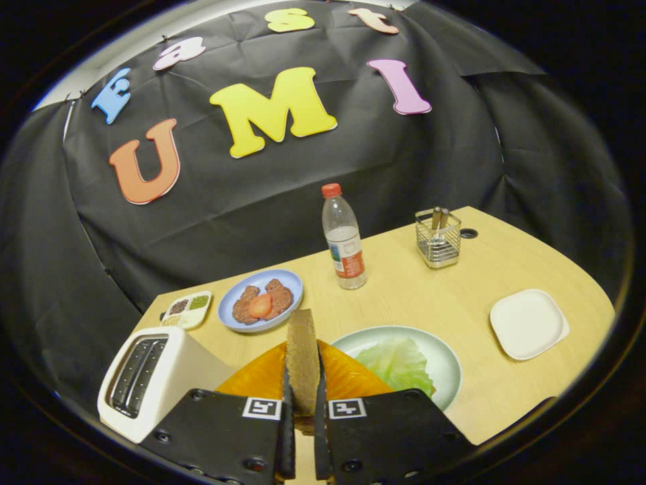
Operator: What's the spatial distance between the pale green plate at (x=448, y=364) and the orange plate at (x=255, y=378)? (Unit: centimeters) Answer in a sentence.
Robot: The distance from the pale green plate at (x=448, y=364) to the orange plate at (x=255, y=378) is 24.3 centimeters.
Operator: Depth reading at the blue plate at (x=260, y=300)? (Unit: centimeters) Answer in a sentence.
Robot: The camera sees the blue plate at (x=260, y=300) at a depth of 43.0 centimeters.
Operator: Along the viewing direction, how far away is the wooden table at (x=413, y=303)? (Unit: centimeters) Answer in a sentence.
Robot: The wooden table at (x=413, y=303) is at a depth of 35.1 centimeters.
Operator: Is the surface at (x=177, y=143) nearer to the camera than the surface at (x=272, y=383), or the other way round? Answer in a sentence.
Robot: Checking the surface at (x=272, y=383) against the surface at (x=177, y=143), the one with less depth is the surface at (x=272, y=383).
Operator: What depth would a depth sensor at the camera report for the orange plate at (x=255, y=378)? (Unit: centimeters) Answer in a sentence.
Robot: The range from the camera to the orange plate at (x=255, y=378) is 8.2 centimeters.
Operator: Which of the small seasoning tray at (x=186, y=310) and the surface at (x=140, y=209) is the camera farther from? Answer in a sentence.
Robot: For the small seasoning tray at (x=186, y=310) versus the surface at (x=140, y=209), the deeper object is the surface at (x=140, y=209).
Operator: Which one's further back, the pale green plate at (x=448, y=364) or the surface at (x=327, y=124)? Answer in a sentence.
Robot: Of the pair the pale green plate at (x=448, y=364) and the surface at (x=327, y=124), the one farther out is the surface at (x=327, y=124).
